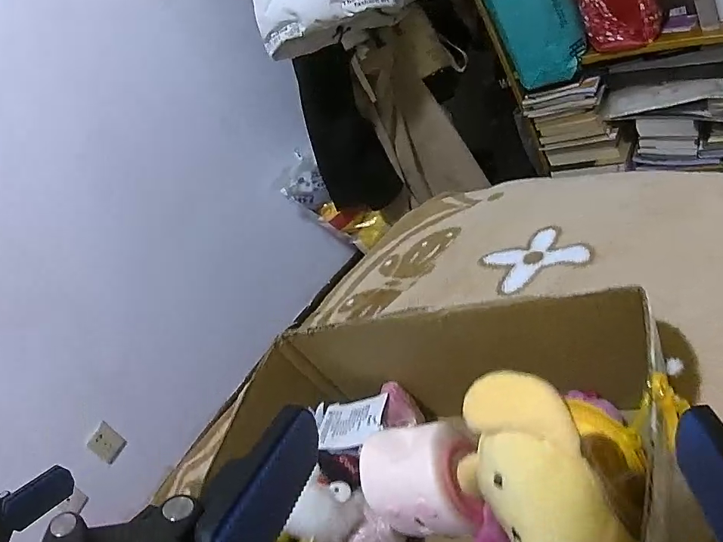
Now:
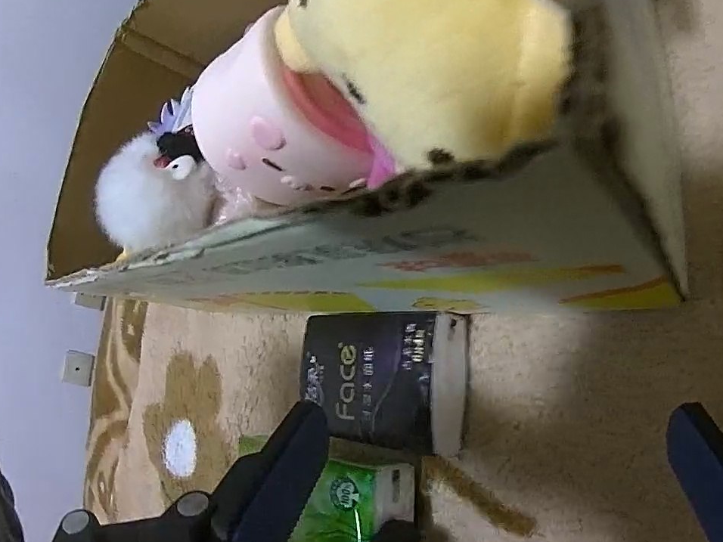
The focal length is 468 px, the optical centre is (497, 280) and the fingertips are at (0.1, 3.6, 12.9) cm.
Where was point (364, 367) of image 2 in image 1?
out of view
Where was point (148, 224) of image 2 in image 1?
[315, 528]
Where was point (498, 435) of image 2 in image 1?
out of view
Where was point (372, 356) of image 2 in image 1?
out of view
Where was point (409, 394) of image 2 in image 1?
out of view
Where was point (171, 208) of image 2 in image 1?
[332, 520]
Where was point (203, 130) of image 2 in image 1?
[372, 485]
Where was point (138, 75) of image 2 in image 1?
[287, 377]
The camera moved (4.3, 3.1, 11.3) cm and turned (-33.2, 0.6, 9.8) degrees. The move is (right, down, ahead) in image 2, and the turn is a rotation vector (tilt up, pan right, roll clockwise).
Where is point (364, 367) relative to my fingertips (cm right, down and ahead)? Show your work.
In image 1: out of view, so can't triangulate
Depth ≈ 15.2 cm
Right of the camera ≈ -4.5 cm
Down from the camera ≈ 2.9 cm
Offset = (right, down, depth) - fingertips = (-4.5, 2.9, 15.2) - (0.1, 3.6, 12.9) = (-4.6, -0.7, 2.3) cm
Is that point where the fingertips would close? no
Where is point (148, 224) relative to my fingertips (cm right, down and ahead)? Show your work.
In image 1: (315, 528)
Lens distortion: too large to triangulate
Depth ≈ 14.0 cm
Right of the camera ≈ -13.2 cm
Down from the camera ≈ -2.1 cm
Offset = (right, down, depth) - fingertips = (-13.2, -2.1, 14.0) - (0.1, 3.6, 12.9) = (-13.3, -5.7, 1.1) cm
Is that point where the fingertips would close? no
